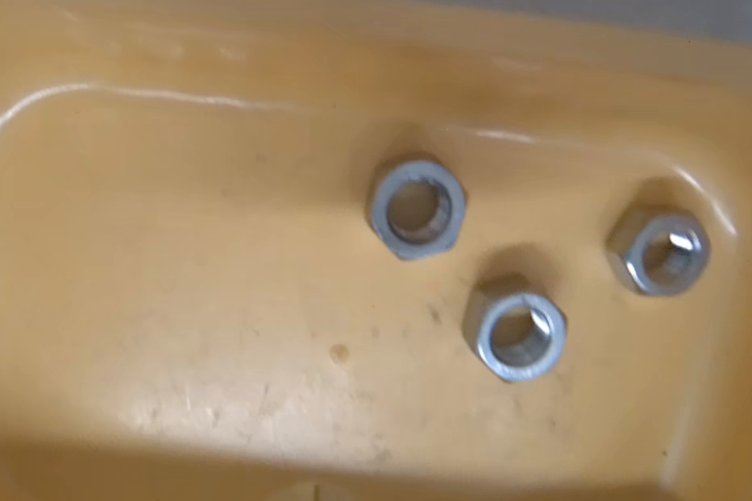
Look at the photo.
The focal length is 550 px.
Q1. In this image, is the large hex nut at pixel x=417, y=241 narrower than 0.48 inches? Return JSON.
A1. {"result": false}

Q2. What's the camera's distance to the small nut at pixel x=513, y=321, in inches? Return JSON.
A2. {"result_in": 6.2}

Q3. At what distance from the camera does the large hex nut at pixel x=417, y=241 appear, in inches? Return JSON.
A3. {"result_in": 5.8}

